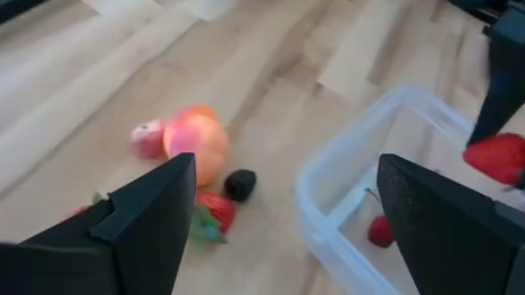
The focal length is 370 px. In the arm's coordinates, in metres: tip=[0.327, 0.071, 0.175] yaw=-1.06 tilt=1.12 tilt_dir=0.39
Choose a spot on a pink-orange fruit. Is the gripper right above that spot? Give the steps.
Pink-orange fruit: pixel (195, 142)
Spot straight below the gripper: below the picture
Offset right in the picture ≈ -0.022 m
Offset up in the picture ≈ 0.108 m
Picture right, in the arm's axes = (cos(yaw), sin(yaw)) = (cos(-1.06), sin(-1.06)) = (0.489, -0.872)
Picture up, in the arm's axes = (-sin(yaw), cos(yaw)) = (0.872, 0.489)
Move = offset right × picture right + offset up × picture up = -0.022 × (0.489, -0.872) + 0.108 × (0.872, 0.489) = (0.083, 0.072) m
Target = tip + move = (0.327, 0.071) + (0.083, 0.072) = (0.410, 0.143) m
Distance to move = √(0.083² + 0.072²) = 0.110 m
Lined up (within 0.02 m)? 0.110 ≥ 0.02, so no
